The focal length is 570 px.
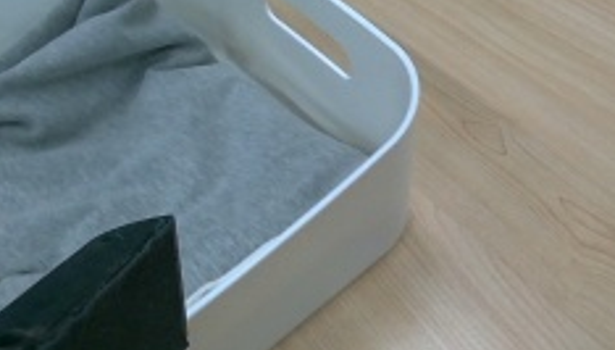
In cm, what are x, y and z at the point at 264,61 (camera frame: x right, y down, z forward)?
(-2.3, -6.4, 33.7)

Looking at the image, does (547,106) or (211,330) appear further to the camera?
(547,106)

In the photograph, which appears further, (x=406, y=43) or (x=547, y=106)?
(x=406, y=43)

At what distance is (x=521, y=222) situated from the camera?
0.27 m

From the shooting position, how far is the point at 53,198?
28.3 centimetres

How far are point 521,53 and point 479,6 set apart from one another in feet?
0.16

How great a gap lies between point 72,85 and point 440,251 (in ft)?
0.66

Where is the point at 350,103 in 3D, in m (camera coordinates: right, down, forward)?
(0.021, -0.034, 0.275)

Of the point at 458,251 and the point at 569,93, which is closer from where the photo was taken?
the point at 458,251

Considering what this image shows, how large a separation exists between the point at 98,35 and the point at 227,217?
0.12 metres

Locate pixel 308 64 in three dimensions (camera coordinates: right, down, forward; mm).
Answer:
(2, -55, 292)

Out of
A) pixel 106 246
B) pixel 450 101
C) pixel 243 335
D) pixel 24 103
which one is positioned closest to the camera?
pixel 106 246

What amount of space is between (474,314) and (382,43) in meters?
0.13

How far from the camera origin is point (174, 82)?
312mm

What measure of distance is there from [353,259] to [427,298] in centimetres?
4.4

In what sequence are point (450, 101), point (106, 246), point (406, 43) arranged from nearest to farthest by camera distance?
point (106, 246)
point (450, 101)
point (406, 43)

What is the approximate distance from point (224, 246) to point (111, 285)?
0.586 ft

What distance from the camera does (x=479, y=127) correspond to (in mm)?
308

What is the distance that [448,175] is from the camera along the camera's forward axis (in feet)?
0.96

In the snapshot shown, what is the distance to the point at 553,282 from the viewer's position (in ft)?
0.82

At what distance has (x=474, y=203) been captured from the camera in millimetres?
281

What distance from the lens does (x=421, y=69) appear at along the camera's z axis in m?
0.34

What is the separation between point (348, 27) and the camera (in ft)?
0.79
